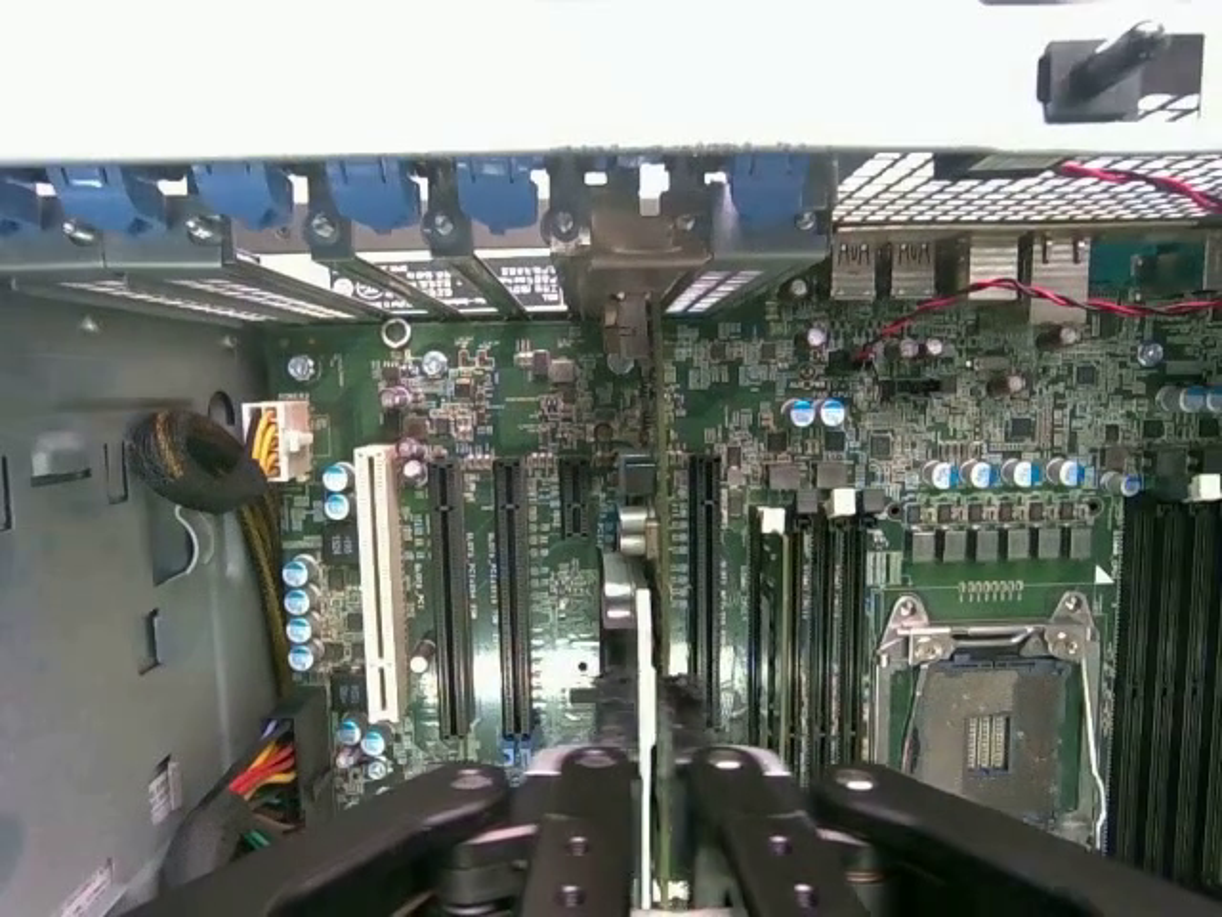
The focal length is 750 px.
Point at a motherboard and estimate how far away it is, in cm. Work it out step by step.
Location: (898, 491)
Edge pixels: (285, 512), (1148, 560)
Span in the image = sqrt((1148 - 285)^2 + (560 - 512)^2) = 864 px
Actual span: about 28.1 cm
Depth = focal length * actual span / span in the image = 750 * 28.1 / 864 = 24.4 cm
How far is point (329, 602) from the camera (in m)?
0.241
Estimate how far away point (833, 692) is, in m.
0.247
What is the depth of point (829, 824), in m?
0.095
